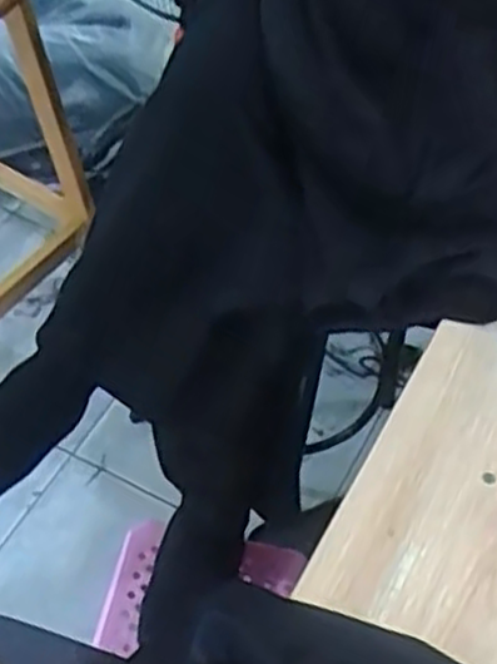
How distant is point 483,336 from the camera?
647 mm

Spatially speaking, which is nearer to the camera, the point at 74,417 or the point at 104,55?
the point at 74,417

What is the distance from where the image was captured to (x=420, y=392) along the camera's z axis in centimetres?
60.5

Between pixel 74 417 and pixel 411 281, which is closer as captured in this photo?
pixel 411 281

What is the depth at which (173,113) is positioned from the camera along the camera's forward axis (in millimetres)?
696

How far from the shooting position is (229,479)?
0.796 m

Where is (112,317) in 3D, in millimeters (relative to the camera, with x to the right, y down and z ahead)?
(-116, -12, 793)

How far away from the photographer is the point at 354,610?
1.648 feet

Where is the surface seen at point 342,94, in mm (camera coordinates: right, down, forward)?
(63, -159, 649)

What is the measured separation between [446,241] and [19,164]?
43.73 inches

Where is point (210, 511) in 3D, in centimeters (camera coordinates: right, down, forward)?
(-4.0, 19.1, 98.1)

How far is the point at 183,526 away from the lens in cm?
102.5

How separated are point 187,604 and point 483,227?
1.881ft

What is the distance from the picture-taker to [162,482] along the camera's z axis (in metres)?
1.436

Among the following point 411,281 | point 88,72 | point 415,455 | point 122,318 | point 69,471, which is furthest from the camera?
point 88,72

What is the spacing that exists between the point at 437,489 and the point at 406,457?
27 millimetres

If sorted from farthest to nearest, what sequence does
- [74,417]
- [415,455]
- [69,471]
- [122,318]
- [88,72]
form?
[88,72]
[69,471]
[74,417]
[122,318]
[415,455]

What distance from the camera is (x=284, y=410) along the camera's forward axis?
2.415 feet

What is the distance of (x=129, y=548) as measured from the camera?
1.079m

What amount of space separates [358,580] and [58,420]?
48.5 centimetres

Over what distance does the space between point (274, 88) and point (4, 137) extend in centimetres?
99.5

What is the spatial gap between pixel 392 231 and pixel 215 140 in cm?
14.2

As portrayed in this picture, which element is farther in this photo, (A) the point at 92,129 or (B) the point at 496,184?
(A) the point at 92,129
